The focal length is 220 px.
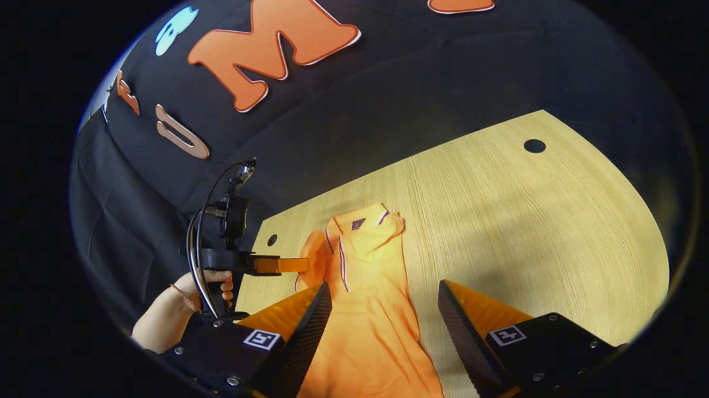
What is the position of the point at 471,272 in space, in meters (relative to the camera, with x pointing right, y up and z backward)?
(0.174, -0.128, -0.268)

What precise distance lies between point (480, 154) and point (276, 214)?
0.752 m

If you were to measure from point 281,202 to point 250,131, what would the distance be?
1.109 ft

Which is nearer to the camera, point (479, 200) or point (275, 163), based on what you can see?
point (479, 200)

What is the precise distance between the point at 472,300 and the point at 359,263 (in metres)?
0.315

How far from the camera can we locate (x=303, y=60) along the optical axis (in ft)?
1.135

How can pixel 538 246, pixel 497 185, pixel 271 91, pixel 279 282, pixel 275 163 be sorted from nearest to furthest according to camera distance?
pixel 538 246, pixel 497 185, pixel 271 91, pixel 279 282, pixel 275 163

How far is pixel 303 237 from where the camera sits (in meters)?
0.596

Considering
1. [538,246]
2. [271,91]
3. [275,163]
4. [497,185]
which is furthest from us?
[275,163]

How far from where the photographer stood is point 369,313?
1.006 ft

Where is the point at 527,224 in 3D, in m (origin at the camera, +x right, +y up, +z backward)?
(0.277, -0.049, -0.256)

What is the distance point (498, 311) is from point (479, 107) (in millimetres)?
521

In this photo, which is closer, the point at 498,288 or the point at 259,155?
the point at 498,288

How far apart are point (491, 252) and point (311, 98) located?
50.2 centimetres

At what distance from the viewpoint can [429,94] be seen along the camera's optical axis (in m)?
0.405

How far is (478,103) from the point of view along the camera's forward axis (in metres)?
0.403

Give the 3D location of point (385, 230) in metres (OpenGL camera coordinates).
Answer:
(0.061, -0.072, -0.412)

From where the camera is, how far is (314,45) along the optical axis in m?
0.316

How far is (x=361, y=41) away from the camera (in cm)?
30.9

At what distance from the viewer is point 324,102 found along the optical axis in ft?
1.445

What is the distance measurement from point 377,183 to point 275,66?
43.3 centimetres

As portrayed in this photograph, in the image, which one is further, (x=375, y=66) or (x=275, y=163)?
(x=275, y=163)

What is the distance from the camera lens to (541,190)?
272mm
